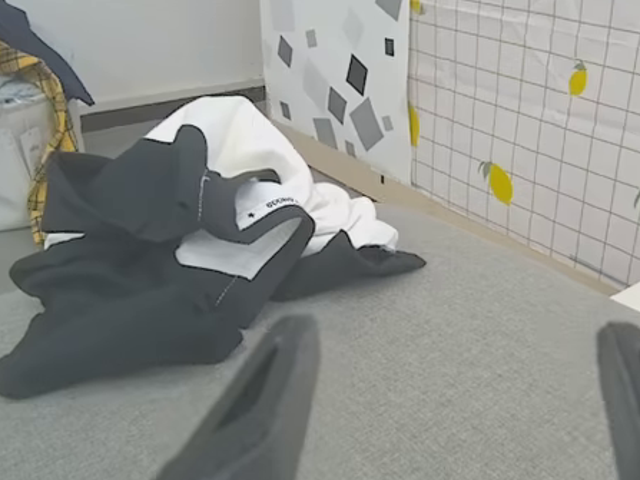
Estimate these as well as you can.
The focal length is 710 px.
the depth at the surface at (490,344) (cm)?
37.8 centimeters
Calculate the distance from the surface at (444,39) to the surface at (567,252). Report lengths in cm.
39.8 centimeters
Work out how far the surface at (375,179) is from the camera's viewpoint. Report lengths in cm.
141.5 centimeters
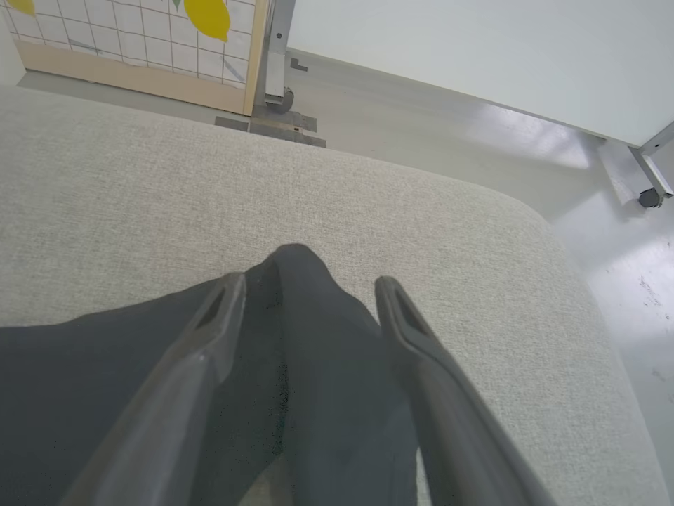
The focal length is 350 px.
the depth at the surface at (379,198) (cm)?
24.9 centimeters
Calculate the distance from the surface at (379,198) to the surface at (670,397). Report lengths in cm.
85.2 centimeters
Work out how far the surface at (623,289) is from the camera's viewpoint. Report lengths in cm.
83.5 centimeters
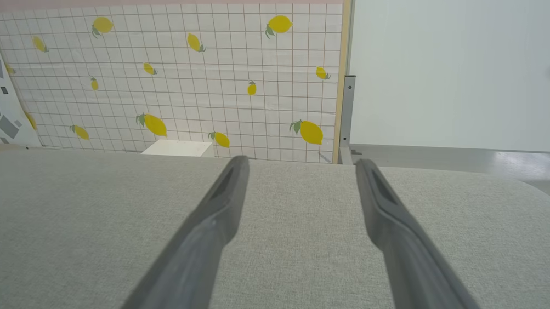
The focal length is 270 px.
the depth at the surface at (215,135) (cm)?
95.9 centimeters
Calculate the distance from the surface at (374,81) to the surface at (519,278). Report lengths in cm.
78.3 centimeters
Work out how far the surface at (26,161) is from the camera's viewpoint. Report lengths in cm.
48.3 centimeters
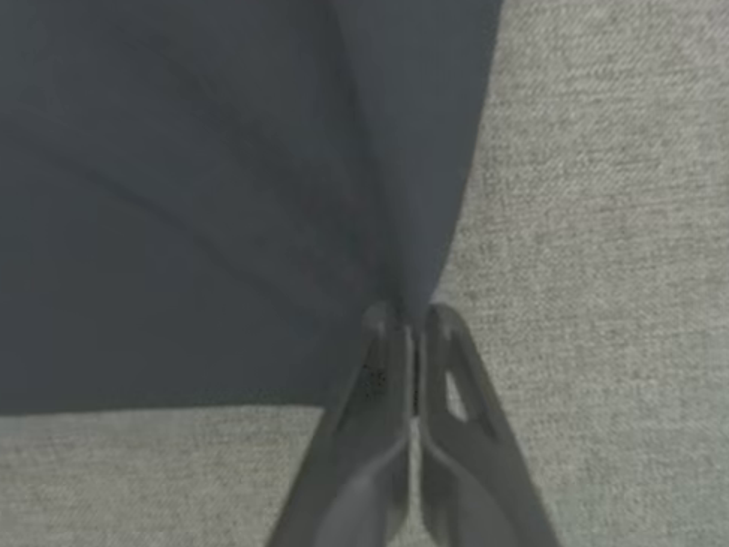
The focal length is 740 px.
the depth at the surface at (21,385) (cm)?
14.6 centimeters
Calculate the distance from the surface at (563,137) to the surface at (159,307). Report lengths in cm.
8.0 centimeters
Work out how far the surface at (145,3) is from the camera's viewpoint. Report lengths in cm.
13.1 centimeters
